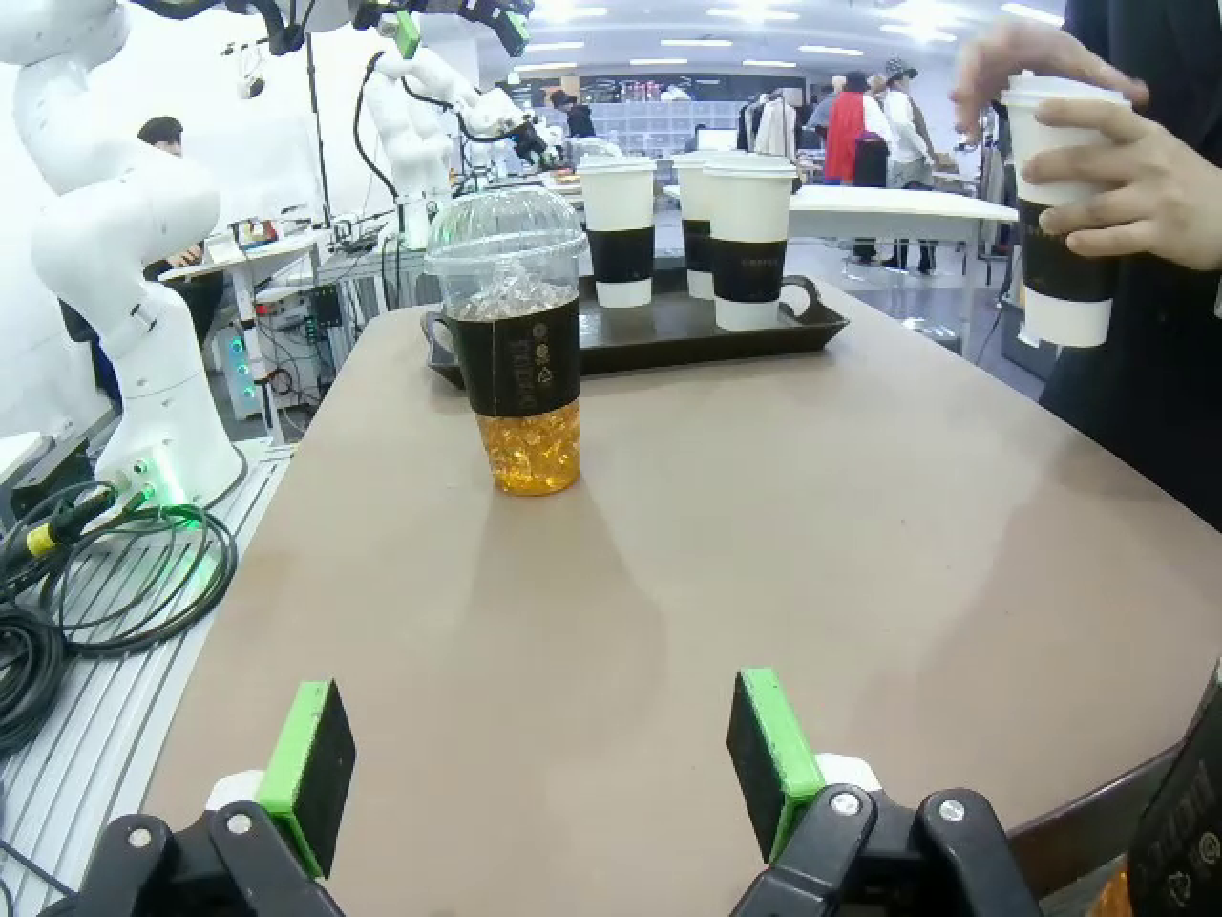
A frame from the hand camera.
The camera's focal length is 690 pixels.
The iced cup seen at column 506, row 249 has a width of seven centimetres.
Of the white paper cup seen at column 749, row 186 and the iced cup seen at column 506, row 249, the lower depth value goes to the iced cup.
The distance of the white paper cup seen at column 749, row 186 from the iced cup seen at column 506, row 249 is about thirty-two centimetres.
